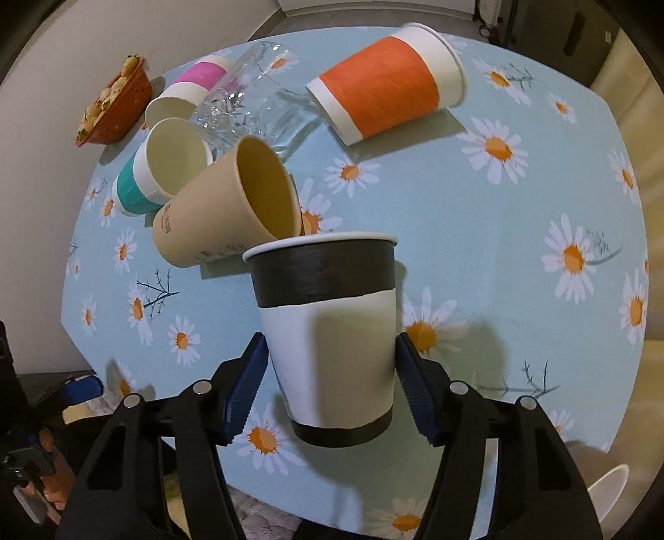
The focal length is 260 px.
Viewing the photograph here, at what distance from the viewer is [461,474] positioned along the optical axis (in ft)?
0.13

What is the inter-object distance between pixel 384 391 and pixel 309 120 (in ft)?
0.66

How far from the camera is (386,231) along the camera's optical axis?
15.5cm

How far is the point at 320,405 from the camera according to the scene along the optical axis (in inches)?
3.70

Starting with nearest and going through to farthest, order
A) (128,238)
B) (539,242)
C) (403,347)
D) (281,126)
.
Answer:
(403,347) < (539,242) < (281,126) < (128,238)

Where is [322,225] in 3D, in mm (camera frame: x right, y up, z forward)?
(-4, 34, 166)

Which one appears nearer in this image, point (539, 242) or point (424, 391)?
point (424, 391)

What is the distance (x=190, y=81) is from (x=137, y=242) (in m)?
0.17

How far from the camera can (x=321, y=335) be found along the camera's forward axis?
9.0 centimetres

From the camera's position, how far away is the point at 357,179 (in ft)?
0.54

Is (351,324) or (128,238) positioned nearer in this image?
(351,324)

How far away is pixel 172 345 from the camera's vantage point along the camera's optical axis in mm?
184

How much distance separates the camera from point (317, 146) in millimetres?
175

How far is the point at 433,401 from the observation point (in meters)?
0.07

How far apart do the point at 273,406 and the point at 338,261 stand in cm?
12.4

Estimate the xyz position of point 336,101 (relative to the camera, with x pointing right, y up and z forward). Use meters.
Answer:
(0.005, 0.101, 0.122)

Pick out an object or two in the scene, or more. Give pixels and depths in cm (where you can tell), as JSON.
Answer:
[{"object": "teal cup", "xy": [165, 170], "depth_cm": 14.5}, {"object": "black-and-white paper cup", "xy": [332, 332], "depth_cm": 9.0}, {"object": "pink cup", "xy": [187, 91], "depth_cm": 14.7}, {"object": "clear glass", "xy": [253, 100]}, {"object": "daisy tablecloth", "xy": [518, 207], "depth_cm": 13.4}, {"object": "tan cup", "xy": [223, 207], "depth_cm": 11.5}]

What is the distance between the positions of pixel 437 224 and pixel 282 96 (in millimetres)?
171
